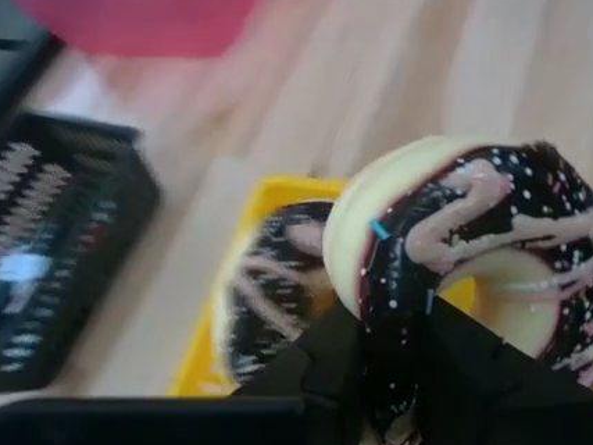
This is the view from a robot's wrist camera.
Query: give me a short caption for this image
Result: Wrist-cam view of a gripper holding a chocolate-iced doughnut over a yellow tray.
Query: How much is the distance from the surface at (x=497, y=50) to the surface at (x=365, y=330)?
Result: 25.0 cm.
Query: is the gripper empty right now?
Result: No, it's holding something.
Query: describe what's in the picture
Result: A black gripper holds a dark-iced doughnut with pink drizzle and sprinkles above a yellow tray with a similar doughnut in it, with a black basket-like container off to the left on a light wood-look surface.
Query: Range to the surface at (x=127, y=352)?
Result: 25.5 cm.
